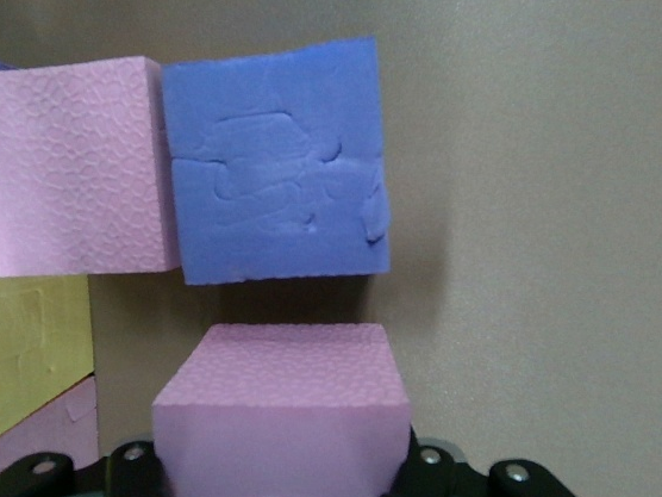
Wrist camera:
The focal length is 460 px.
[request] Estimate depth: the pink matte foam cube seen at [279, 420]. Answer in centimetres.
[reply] 10.8 centimetres
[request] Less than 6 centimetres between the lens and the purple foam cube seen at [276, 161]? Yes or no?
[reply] no
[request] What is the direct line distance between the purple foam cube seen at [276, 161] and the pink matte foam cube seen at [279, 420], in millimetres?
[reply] 66 millimetres
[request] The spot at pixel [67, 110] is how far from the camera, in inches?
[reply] 4.9 inches
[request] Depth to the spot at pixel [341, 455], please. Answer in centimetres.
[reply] 11.0 centimetres
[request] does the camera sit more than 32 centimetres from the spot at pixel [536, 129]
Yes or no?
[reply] no
